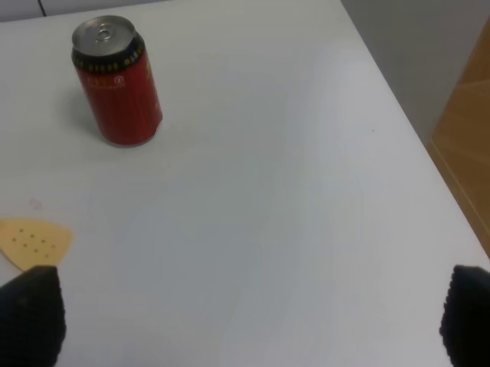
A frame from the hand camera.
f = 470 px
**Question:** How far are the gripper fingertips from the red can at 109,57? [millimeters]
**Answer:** Approx. 330 millimeters.

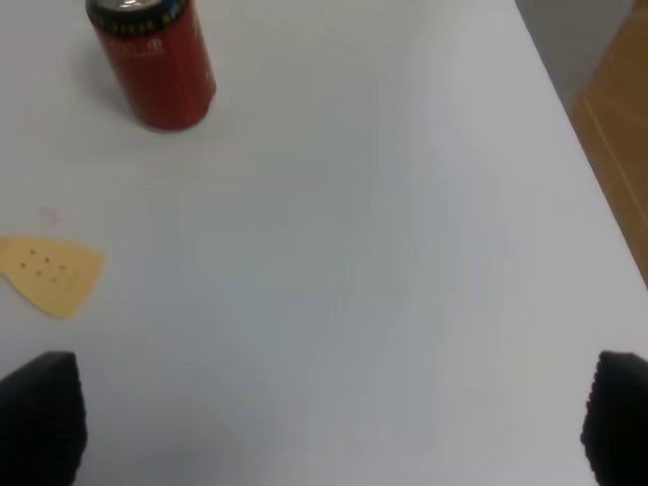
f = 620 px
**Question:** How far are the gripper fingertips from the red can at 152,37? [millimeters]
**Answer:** Approx. 320 millimeters.

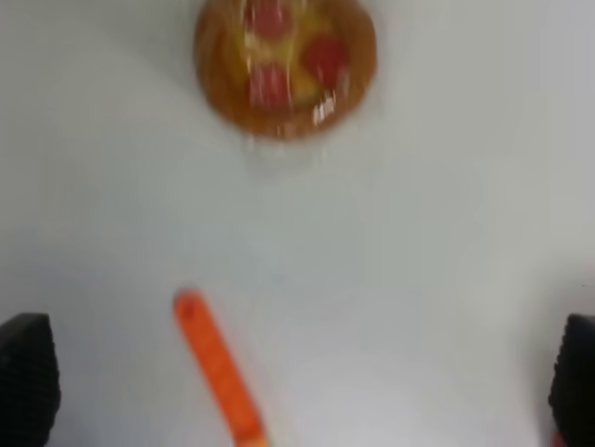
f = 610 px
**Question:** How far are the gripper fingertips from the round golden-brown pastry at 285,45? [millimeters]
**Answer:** Approx. 155 millimeters.

